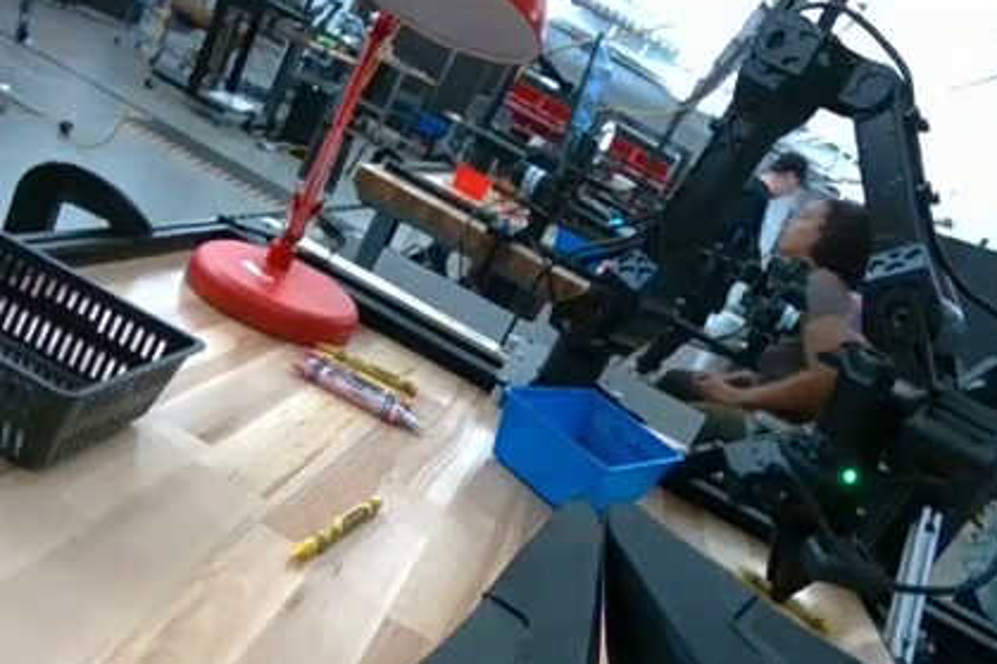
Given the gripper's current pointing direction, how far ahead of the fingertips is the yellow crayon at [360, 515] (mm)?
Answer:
305 mm
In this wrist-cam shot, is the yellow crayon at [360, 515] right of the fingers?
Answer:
No
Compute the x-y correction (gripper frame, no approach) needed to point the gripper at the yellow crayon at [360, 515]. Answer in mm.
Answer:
115 mm to the left, 158 mm down
